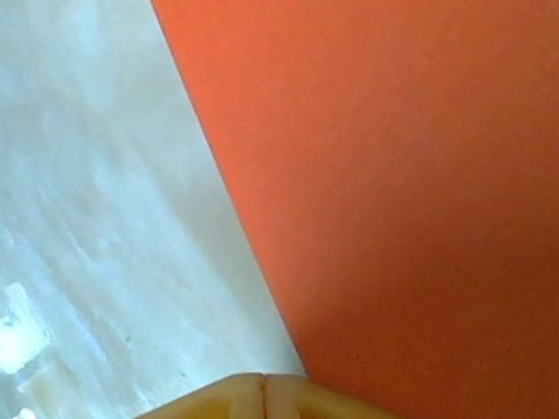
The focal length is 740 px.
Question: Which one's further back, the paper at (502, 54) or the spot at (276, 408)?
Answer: spot at (276, 408)

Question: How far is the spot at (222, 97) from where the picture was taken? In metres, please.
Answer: 0.083

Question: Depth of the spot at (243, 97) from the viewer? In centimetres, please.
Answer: 8.0

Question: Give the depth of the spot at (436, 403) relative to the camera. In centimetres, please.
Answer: 7.8

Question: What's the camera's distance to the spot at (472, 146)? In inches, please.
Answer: 2.4

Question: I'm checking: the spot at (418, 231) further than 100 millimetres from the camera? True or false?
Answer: False

